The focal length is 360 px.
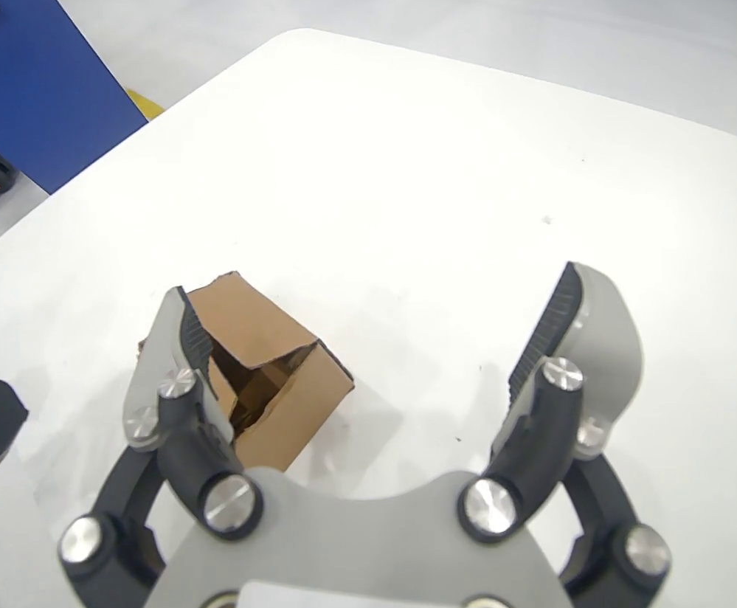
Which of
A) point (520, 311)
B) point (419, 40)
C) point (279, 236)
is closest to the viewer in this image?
point (520, 311)

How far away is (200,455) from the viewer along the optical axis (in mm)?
72

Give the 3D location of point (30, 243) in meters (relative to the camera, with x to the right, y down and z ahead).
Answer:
(-0.400, -0.070, 0.383)

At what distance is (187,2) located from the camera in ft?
8.580

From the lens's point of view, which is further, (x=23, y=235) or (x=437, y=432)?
(x=23, y=235)

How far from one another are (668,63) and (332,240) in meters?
1.908

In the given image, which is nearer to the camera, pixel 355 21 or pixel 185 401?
pixel 185 401

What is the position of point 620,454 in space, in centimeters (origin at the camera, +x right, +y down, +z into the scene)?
(14.8, 8.7, 21.3)

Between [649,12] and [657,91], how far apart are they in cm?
68.5

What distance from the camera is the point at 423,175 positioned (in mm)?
338

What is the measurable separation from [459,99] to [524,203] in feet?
0.552

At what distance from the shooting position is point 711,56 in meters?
1.315

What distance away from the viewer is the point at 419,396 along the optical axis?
24.6 centimetres

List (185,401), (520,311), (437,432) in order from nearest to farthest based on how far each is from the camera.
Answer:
(185,401) < (437,432) < (520,311)

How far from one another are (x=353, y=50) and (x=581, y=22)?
6.056 ft

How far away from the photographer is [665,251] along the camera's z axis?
0.866 feet

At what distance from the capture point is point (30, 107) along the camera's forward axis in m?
0.869

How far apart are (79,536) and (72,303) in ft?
1.163

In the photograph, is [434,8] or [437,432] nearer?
[437,432]

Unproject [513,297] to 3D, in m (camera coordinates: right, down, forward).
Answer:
(0.111, -0.006, 0.267)

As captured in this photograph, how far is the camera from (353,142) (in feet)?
1.233

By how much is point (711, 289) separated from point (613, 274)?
2.49 inches

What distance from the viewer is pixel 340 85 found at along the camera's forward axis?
1.422 ft
